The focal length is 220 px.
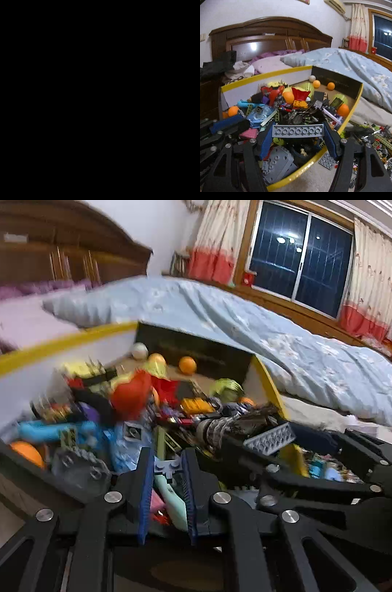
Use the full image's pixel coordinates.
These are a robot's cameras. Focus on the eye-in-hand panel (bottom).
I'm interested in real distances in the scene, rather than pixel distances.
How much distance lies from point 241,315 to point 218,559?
2.707 ft

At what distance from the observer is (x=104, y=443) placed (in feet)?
0.547

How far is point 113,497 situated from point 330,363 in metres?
0.801

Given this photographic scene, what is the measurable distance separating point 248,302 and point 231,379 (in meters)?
0.568

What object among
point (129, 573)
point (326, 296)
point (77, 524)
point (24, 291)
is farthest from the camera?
point (326, 296)

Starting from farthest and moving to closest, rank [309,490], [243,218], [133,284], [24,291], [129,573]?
[243,218] > [133,284] > [24,291] > [129,573] > [309,490]

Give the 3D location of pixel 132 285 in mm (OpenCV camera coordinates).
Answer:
(-269, -493, 878)

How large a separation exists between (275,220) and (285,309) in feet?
4.421

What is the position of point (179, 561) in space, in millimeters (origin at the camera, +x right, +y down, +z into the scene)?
(-6, 84, 90)

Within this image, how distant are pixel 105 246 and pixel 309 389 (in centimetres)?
144.4

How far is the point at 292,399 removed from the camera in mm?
578

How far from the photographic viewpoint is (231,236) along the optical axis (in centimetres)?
210.5

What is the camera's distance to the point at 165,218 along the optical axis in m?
1.774

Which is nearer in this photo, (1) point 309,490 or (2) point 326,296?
(1) point 309,490

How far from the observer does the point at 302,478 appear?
100mm

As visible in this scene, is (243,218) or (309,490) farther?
(243,218)

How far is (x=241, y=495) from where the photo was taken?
0.156 metres

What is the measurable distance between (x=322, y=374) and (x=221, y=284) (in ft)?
6.612

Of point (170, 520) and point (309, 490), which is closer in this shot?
point (309, 490)

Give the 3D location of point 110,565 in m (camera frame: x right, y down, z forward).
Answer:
(-0.024, 0.051, 0.049)

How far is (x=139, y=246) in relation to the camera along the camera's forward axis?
59.77 inches

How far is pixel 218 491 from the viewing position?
0.271 ft

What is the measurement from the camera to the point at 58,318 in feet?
1.920
